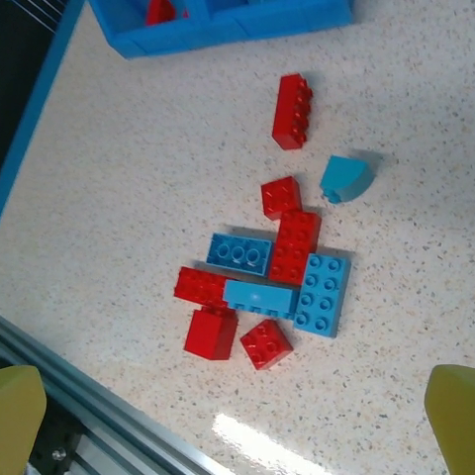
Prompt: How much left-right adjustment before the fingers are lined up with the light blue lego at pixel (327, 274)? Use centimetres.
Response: Approximately 7.8 centimetres to the right.

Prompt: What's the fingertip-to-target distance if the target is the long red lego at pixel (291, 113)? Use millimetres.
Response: It's 309 millimetres.

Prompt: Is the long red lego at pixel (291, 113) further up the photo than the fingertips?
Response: Yes.

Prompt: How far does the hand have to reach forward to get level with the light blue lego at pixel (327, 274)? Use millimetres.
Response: Around 202 millimetres to go.

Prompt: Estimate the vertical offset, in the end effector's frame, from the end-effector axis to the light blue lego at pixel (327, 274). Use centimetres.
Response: It's 9.1 centimetres down.

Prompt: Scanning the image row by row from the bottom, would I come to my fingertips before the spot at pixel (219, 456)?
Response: No.

